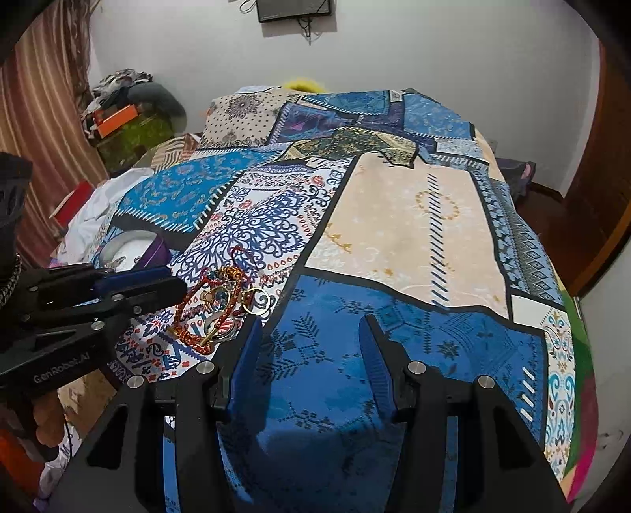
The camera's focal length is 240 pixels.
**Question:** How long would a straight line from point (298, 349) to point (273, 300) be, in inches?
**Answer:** 1.7 inches

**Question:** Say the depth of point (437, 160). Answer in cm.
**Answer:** 36.8 centimetres

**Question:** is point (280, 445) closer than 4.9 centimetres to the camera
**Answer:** no

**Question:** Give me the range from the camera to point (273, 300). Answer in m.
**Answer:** 0.158 metres

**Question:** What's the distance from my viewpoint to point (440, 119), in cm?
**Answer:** 50.7 centimetres

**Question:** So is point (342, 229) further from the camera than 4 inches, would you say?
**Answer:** yes

